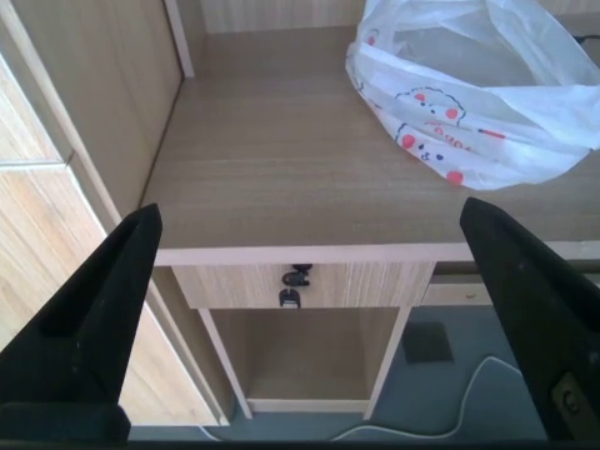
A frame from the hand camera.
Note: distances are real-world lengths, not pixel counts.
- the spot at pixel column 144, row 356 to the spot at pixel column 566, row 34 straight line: 27.0 inches
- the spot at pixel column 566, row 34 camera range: 19.1 inches
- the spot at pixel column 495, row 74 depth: 21.9 inches
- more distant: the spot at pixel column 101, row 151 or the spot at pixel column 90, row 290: The spot at pixel column 101, row 151
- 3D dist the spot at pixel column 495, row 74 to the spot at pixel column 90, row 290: 23.4 inches
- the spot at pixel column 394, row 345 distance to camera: 25.7 inches
